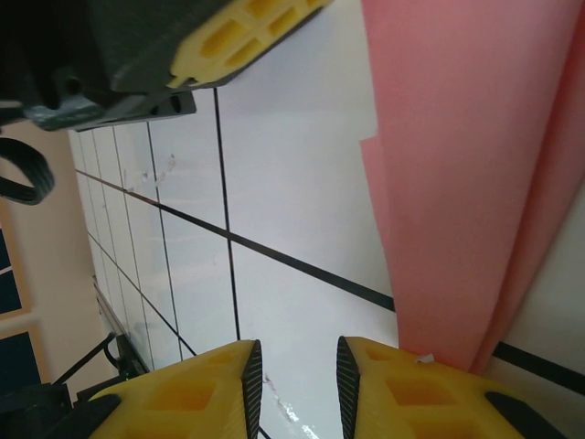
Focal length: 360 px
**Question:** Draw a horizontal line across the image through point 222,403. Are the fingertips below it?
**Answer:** No

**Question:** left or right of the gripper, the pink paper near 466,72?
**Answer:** Right

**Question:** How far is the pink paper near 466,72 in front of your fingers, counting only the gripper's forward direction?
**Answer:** About 0.007 metres

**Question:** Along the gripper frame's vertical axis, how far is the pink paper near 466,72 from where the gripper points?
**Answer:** 0.067 metres up

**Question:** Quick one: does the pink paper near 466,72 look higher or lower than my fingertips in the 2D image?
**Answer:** Higher

